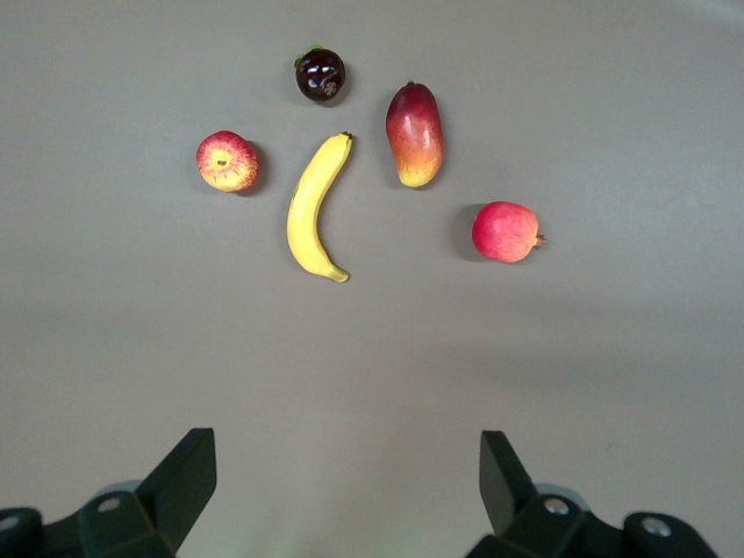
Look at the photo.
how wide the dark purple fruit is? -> 5.9 centimetres
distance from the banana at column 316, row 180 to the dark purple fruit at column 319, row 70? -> 12.9 centimetres
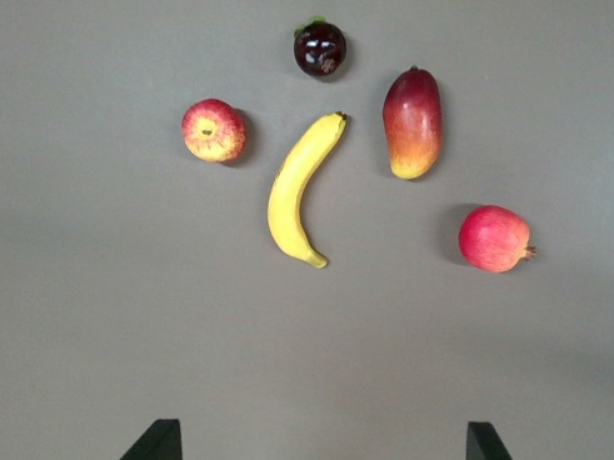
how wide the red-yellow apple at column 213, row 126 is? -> 7.2 centimetres
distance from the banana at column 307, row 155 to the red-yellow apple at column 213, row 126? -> 11.2 centimetres
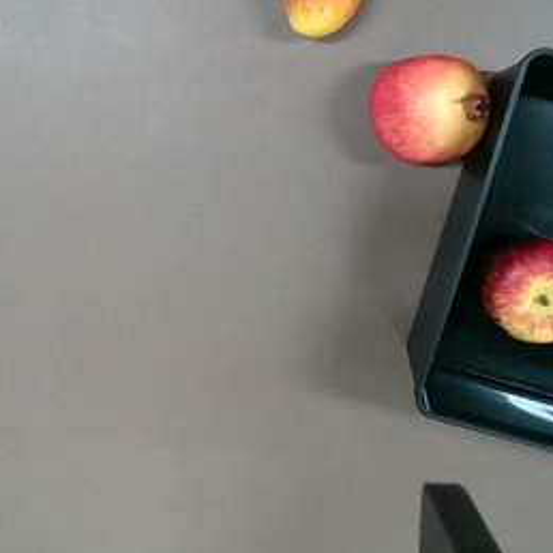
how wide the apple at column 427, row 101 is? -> 7.7 centimetres
